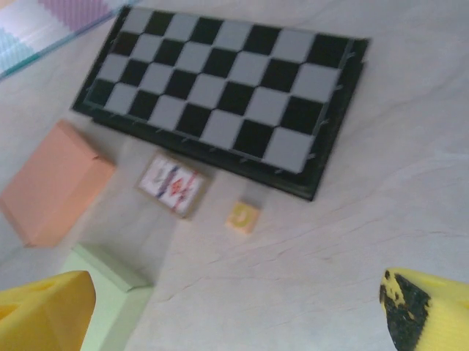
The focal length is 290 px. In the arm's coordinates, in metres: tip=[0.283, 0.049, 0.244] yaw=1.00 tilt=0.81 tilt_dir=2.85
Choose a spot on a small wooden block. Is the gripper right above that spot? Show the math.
Small wooden block: pixel (243, 217)
Spot straight below the gripper: (296, 272)
Error right in the picture ≈ -0.053 m
Error up in the picture ≈ 0.060 m
Picture right, in the arm's axes = (cos(yaw), sin(yaw)) = (cos(1.00), sin(1.00)) = (0.540, 0.841)
Picture up, in the arm's axes = (-sin(yaw), cos(yaw)) = (-0.841, 0.540)
Move = error right * picture right + error up * picture up = -0.053 * (0.540, 0.841) + 0.060 * (-0.841, 0.540) = (-0.079, -0.012) m
New position = tip + move = (0.283, 0.049) + (-0.079, -0.012) = (0.204, 0.037) m
Distance to move = sqrt((-0.079)^2 + (-0.012)^2) = 0.080 m
Lined up (within 0.02 m)? 0.080 >= 0.02, so no
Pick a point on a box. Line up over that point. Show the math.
Box: pixel (64, 175)
Spot straight below the gripper: (296, 272)
Error right in the picture ≈ -0.294 m
Error up in the picture ≈ 0.126 m
Picture right, in the arm's axes = (cos(yaw), sin(yaw)) = (cos(1.00), sin(1.00)) = (0.540, 0.841)
Picture up, in the arm's axes = (-sin(yaw), cos(yaw)) = (-0.841, 0.540)
Move = error right * picture right + error up * picture up = -0.294 * (0.540, 0.841) + 0.126 * (-0.841, 0.540) = (-0.265, -0.179) m
New position = tip + move = (0.283, 0.049) + (-0.265, -0.179) = (0.018, -0.130) m
Distance to move = sqrt((-0.265)^2 + (-0.179)^2) = 0.320 m
Lined up before the move (within 0.02 m)? 0.320 >= 0.02, so no
